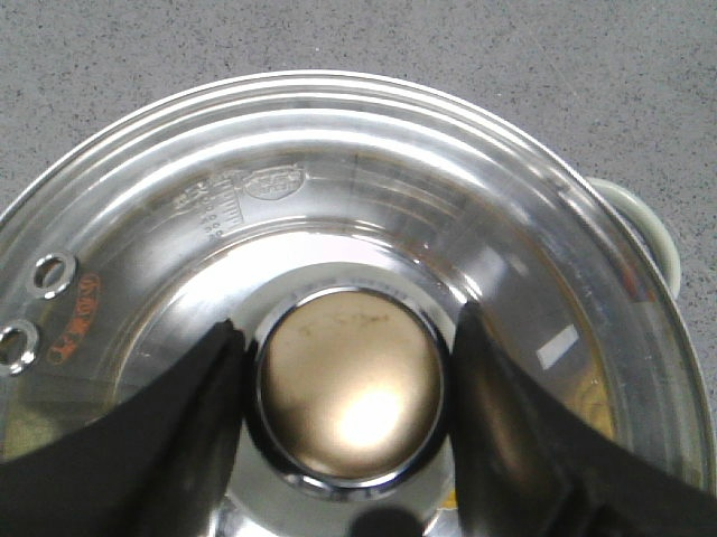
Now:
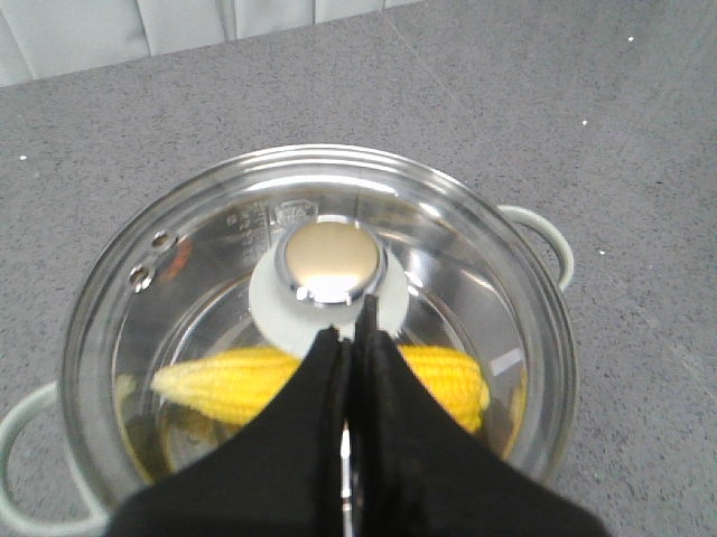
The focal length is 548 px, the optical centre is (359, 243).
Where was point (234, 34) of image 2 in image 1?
out of view
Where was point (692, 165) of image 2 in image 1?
out of view
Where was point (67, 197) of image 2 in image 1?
out of view
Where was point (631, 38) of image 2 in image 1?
out of view
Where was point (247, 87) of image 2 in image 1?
out of view
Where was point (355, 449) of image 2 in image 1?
on the gripper
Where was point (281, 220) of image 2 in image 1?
[255, 196]
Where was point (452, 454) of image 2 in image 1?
on the gripper
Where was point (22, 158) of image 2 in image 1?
out of view
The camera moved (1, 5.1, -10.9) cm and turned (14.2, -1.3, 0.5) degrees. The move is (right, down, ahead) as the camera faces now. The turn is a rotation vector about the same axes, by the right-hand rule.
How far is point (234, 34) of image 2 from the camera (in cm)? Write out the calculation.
In image 1: out of view, so can't triangulate
Depth by eye ≈ 62.1 cm
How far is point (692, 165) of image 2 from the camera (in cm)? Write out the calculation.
In image 1: out of view, so can't triangulate
Depth by eye ≈ 55.7 cm
